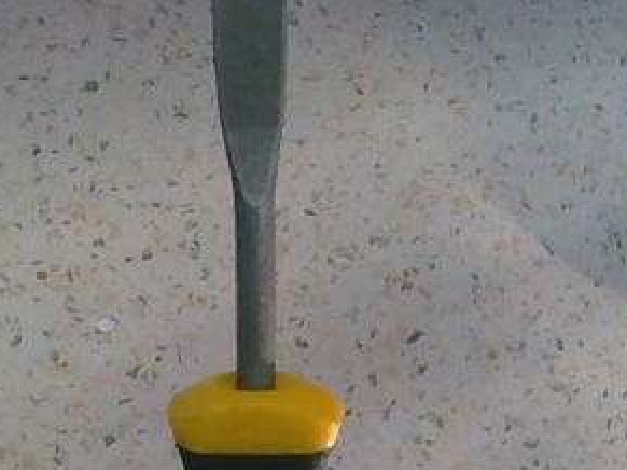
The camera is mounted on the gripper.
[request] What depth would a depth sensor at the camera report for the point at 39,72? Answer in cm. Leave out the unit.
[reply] 21.3
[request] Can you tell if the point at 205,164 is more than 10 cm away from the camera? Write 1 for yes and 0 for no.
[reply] 1
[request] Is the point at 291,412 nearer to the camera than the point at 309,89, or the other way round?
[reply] point at 291,412
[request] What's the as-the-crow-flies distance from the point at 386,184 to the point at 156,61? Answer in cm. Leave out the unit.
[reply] 7.2
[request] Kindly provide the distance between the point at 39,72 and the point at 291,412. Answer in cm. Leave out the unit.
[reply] 16.3
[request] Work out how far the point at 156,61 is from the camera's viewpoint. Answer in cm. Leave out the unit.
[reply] 22.5
